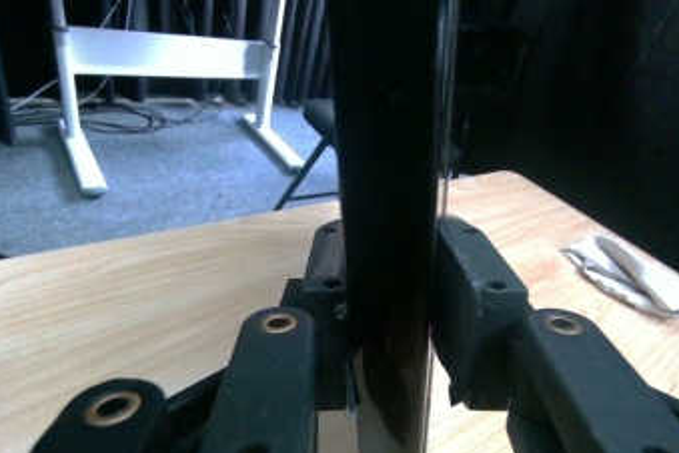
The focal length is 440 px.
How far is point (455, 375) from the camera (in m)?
0.085
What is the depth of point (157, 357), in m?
0.280
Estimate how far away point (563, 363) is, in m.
0.062
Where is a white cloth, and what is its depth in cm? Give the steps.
Location: (629, 277)
Edges: (624, 299), (643, 261)
Apparent span = √((643 - 624)² + (299 - 261)²) = 42 px
True span ≈ 4.6 cm
Distance = focal length × true span / apparent span = 440 × 4.6 / 42 = 48.2 cm
